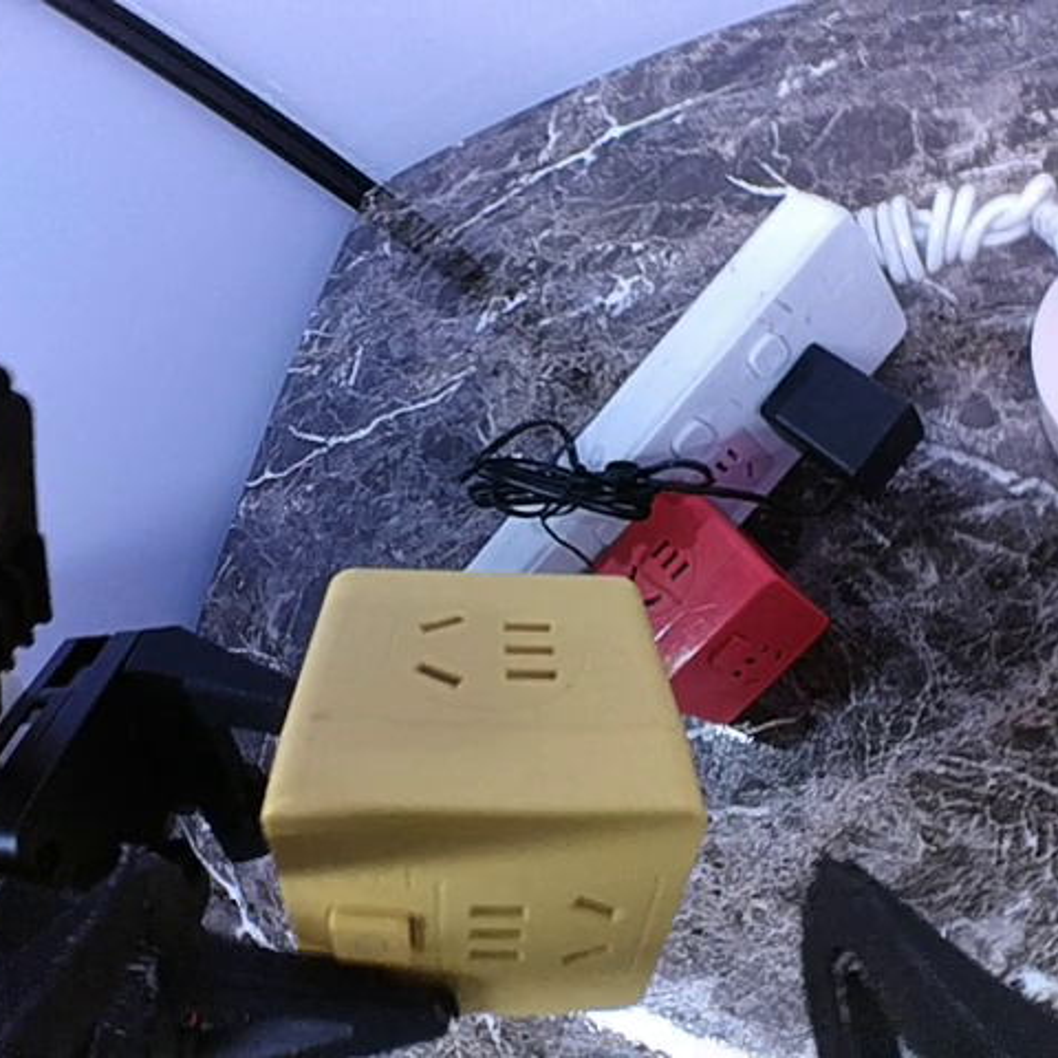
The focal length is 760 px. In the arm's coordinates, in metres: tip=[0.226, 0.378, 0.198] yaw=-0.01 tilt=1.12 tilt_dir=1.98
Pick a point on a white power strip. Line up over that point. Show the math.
White power strip: pixel (730, 331)
Spot straight below the gripper: (519, 914)
Gap right in the image ≈ 0.010 m
Gap up in the image ≈ 0.180 m
Image right, in the arm's axes = (cos(yaw), sin(yaw)) = (cos(-0.01), sin(-0.01)) = (1.000, -0.010)
Image up, in the arm's axes = (-sin(yaw), cos(yaw)) = (0.010, 1.000)
Move = gap right × image right + gap up × image up = 0.010 × (1.000, -0.010) + 0.180 × (0.010, 1.000) = (0.012, 0.180) m
New position = tip + move = (0.226, 0.378) + (0.012, 0.180) = (0.238, 0.558) m
Length of the move = √(0.012² + 0.180²) = 0.180 m
Lined up to begin with (within 0.02 m)? 0.180 ≥ 0.02, so no
